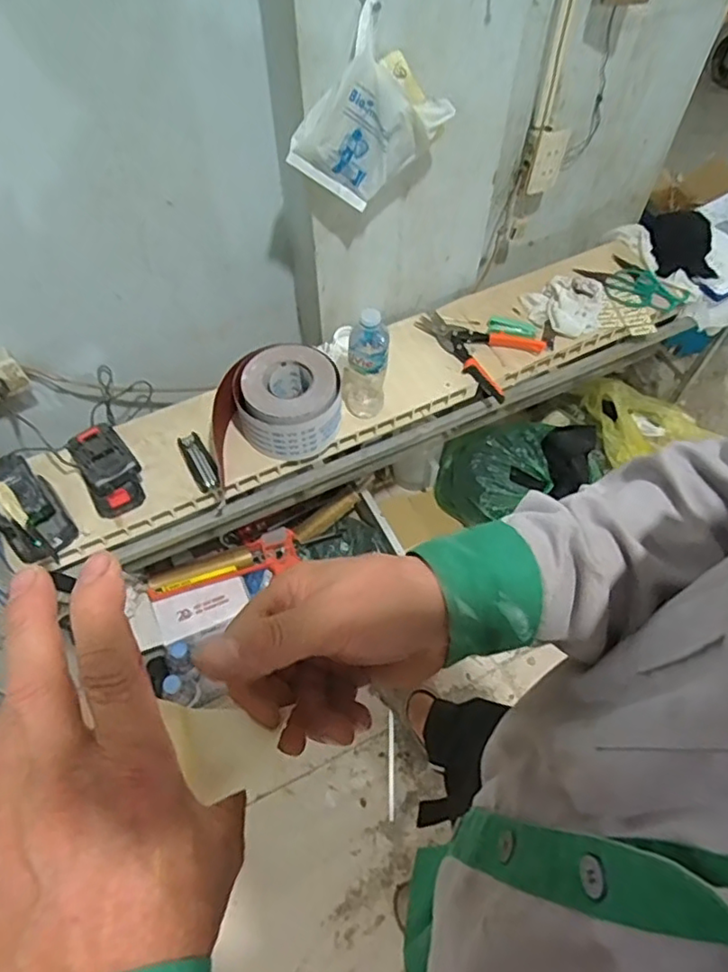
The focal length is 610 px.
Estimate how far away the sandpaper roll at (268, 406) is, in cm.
101.9
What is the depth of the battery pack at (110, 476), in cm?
95.9
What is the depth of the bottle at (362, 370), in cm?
100.0
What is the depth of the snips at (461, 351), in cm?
114.5
